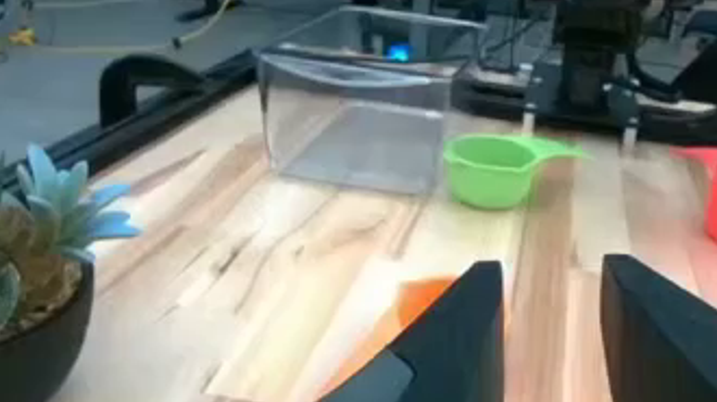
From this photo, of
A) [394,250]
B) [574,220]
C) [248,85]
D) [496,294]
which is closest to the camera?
[496,294]

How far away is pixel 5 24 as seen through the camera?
3.775 metres

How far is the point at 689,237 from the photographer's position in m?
0.514

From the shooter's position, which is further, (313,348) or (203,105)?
(203,105)

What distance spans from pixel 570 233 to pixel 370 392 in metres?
0.477

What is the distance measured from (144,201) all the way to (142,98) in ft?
0.716

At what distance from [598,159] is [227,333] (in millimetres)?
411

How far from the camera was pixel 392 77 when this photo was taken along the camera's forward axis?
530mm

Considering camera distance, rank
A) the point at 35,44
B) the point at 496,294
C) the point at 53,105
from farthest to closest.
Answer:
the point at 35,44 → the point at 53,105 → the point at 496,294

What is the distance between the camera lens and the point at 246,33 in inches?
153.69

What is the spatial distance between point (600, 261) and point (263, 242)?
23.2 cm

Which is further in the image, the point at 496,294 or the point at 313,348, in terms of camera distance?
the point at 313,348

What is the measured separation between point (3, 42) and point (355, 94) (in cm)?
360.4

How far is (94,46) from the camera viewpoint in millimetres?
3689

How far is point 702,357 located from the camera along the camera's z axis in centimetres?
6.7

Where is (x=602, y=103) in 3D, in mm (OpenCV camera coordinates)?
(262, -104, 720)

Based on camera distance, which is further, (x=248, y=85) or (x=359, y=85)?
(x=248, y=85)

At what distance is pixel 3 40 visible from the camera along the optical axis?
144.13 inches

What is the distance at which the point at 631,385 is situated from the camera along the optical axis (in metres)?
0.084

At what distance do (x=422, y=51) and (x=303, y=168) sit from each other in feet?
0.625

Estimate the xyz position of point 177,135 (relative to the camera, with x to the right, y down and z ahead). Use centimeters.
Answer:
(-15.7, -5.9, 66.2)

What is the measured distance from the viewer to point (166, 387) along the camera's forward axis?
0.359m

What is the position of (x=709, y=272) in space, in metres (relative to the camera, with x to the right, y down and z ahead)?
(0.248, 0.052, 0.467)
